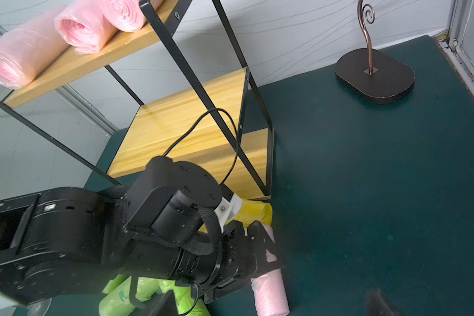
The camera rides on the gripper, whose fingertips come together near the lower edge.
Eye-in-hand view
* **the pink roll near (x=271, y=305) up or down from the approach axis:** Down.
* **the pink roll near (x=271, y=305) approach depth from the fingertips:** 17 cm.
